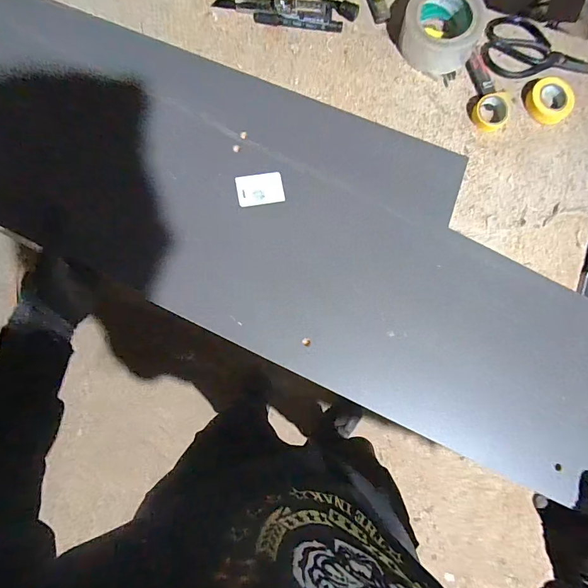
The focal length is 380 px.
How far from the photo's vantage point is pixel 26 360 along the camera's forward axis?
41.5 cm

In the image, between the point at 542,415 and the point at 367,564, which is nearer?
the point at 367,564

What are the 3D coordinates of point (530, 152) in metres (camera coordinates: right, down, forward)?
(0.360, -0.214, 0.594)

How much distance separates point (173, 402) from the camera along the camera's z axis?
1.46 metres

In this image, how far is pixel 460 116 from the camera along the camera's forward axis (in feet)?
1.96

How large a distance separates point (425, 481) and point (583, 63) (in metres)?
1.40

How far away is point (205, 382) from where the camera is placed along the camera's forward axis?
4.705 feet

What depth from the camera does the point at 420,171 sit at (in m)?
0.54

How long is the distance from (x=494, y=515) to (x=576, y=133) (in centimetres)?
162.7

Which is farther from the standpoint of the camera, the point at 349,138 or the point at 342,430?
the point at 342,430

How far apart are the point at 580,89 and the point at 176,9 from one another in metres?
0.63

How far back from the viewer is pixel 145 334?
1.40m

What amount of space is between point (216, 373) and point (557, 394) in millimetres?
1139

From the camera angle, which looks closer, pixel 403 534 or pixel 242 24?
pixel 403 534

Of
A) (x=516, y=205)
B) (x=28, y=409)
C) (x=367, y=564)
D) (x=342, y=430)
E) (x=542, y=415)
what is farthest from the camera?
(x=342, y=430)

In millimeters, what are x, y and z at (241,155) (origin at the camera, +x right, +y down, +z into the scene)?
(-72, -187, 525)

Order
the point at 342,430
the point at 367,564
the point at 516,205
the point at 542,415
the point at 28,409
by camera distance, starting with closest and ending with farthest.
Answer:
the point at 367,564 < the point at 28,409 < the point at 542,415 < the point at 516,205 < the point at 342,430

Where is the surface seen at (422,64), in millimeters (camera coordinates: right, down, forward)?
(196, -349, 600)

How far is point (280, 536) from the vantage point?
0.27 m

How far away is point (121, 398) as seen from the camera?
4.668 feet

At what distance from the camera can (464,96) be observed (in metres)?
0.60

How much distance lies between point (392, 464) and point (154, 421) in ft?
3.09

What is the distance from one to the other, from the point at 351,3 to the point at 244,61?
0.603 ft
